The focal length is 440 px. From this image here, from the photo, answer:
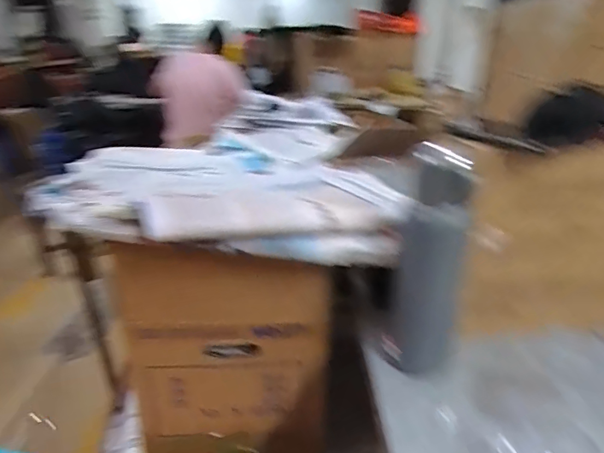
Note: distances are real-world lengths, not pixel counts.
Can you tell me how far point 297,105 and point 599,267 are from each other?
1.207 m

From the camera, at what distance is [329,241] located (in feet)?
1.778

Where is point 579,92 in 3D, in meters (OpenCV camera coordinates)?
(0.370, -0.179, 0.573)

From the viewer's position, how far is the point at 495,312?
23.53 inches

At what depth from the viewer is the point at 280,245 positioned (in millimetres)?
542

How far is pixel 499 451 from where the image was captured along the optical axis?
44.3 centimetres

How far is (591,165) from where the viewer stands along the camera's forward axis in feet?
1.692

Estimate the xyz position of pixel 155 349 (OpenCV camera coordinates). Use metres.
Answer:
(-0.230, 0.193, 0.688)

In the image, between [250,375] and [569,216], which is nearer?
[569,216]

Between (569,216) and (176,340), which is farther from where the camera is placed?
(176,340)

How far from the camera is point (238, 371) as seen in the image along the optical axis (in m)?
0.709

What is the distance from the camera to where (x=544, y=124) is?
0.596 metres

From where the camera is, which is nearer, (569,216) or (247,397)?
(569,216)

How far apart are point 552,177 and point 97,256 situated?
8.360 feet

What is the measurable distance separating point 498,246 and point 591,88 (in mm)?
246

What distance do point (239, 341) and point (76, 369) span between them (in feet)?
4.508

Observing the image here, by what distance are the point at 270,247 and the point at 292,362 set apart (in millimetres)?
257

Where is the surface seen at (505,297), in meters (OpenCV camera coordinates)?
(0.279, 0.097, 0.590)

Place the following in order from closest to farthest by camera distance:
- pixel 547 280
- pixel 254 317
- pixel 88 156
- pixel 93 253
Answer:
1. pixel 547 280
2. pixel 254 317
3. pixel 88 156
4. pixel 93 253

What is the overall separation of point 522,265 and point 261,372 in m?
0.428

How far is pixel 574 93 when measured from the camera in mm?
573

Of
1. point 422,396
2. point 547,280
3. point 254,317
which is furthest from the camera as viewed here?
point 254,317

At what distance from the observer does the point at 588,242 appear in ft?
1.821
